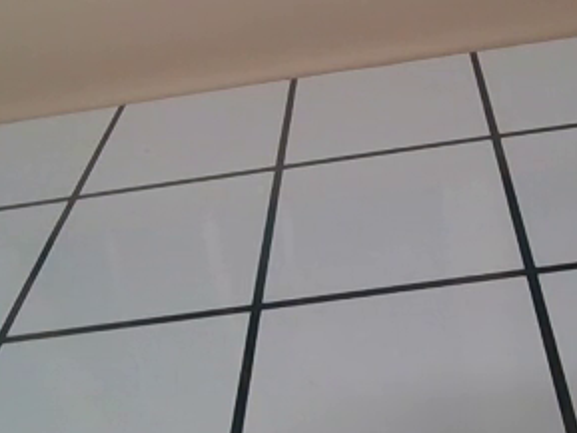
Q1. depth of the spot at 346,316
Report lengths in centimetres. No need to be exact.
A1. That's 28 centimetres.

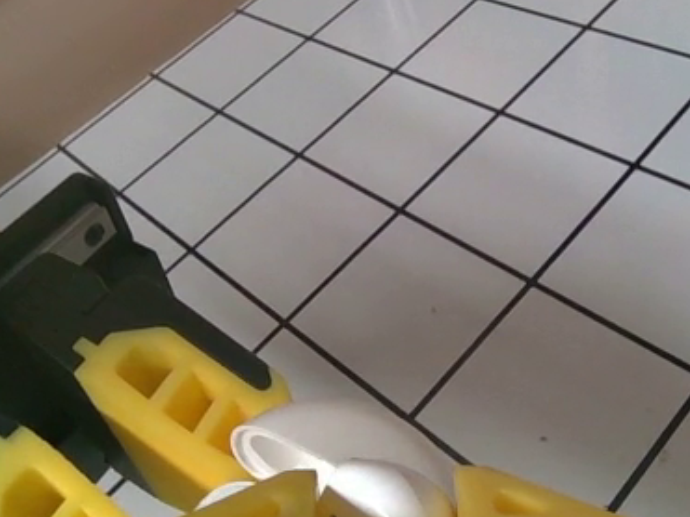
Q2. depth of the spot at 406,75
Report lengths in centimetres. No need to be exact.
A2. That's 54 centimetres.

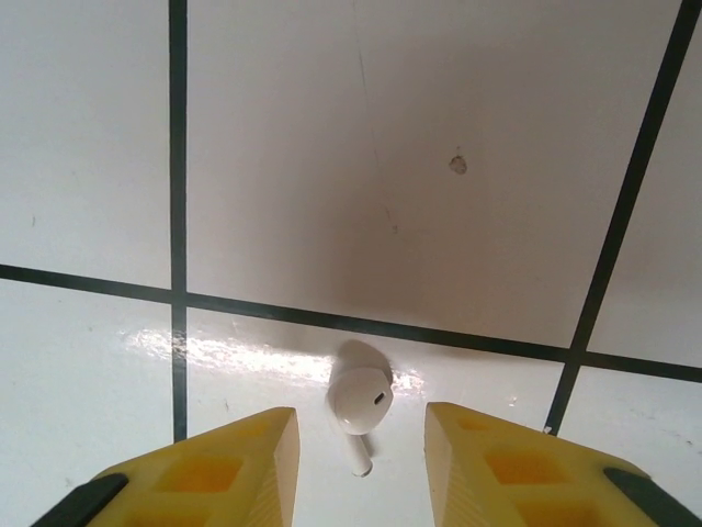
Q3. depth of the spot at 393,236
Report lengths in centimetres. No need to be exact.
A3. That's 10 centimetres.

